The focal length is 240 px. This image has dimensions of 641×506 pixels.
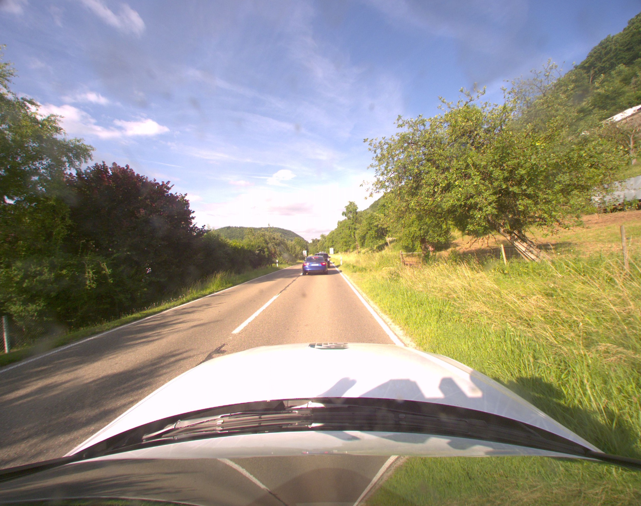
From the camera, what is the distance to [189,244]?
45.1 feet

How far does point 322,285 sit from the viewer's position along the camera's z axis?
11404 mm

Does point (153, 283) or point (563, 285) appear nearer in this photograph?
point (563, 285)

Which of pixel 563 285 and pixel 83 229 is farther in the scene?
pixel 83 229

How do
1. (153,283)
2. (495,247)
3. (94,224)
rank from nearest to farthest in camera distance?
(94,224) → (153,283) → (495,247)

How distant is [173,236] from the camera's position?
12.6 meters

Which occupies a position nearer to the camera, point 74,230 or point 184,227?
point 74,230

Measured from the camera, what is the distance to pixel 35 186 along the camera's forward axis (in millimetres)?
8339

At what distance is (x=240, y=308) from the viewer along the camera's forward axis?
6.96 m

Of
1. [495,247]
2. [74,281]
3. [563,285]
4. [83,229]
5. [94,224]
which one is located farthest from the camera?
[495,247]

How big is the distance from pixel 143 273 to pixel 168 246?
2149 millimetres

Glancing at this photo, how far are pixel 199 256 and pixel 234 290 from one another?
4.77 meters

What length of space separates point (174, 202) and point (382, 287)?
12.4 meters

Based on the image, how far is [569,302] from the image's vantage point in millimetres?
3691

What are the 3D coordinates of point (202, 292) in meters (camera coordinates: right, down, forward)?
(-5.45, 1.81, 10.70)

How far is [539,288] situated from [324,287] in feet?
24.1

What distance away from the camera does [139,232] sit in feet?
38.6

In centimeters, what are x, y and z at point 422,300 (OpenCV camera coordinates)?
(259, 128, 640)

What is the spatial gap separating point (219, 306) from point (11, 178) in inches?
356

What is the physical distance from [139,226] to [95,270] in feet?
9.70

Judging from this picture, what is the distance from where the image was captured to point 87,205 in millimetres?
10797

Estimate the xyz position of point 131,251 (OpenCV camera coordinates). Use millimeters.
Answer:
(-9273, 4, 11500)

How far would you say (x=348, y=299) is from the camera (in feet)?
25.9
